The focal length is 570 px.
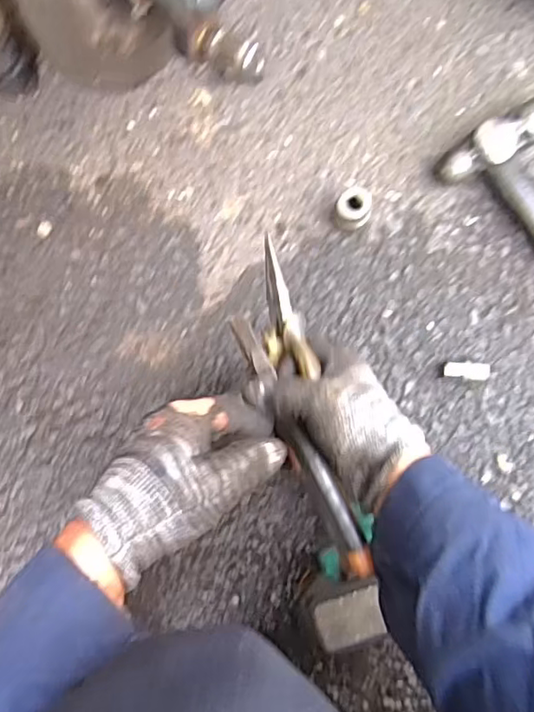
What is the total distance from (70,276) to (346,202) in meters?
0.289

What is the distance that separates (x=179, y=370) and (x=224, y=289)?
3.66 inches

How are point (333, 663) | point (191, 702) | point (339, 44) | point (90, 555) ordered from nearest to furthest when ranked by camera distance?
point (191, 702) < point (90, 555) < point (333, 663) < point (339, 44)

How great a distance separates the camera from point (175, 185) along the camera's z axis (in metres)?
0.591

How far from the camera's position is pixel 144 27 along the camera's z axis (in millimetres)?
319

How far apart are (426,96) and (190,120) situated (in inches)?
9.77

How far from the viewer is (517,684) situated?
26.1 cm

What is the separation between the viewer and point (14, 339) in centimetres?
58.3

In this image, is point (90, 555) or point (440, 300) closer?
point (90, 555)

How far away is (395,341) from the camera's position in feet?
1.834

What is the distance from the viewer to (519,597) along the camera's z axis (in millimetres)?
280

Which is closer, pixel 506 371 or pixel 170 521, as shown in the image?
pixel 170 521

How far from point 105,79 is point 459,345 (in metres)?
0.393

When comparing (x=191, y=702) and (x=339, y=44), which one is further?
(x=339, y=44)

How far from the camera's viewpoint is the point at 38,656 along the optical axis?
10.33 inches

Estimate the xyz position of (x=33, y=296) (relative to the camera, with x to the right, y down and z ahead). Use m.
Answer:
(-0.240, -0.061, 0.586)

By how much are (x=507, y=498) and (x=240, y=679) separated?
410mm

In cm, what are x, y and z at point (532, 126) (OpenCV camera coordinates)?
(25.3, -21.9, 53.4)

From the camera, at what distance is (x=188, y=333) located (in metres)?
0.573

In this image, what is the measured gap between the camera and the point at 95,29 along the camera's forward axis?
0.287 meters

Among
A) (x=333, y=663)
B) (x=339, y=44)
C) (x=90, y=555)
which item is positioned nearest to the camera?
(x=90, y=555)

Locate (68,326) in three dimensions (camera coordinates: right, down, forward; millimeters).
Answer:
(-202, -31, 581)

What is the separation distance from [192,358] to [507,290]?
320 mm
